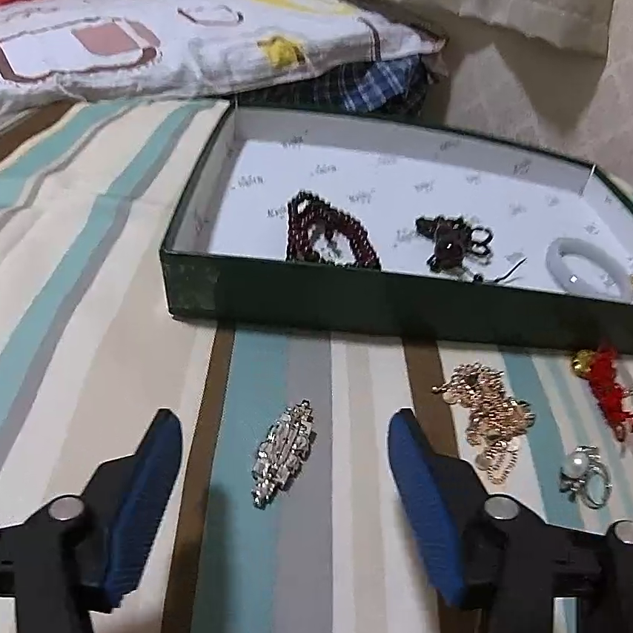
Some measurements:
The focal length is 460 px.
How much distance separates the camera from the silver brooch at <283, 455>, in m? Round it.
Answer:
approx. 0.15 metres
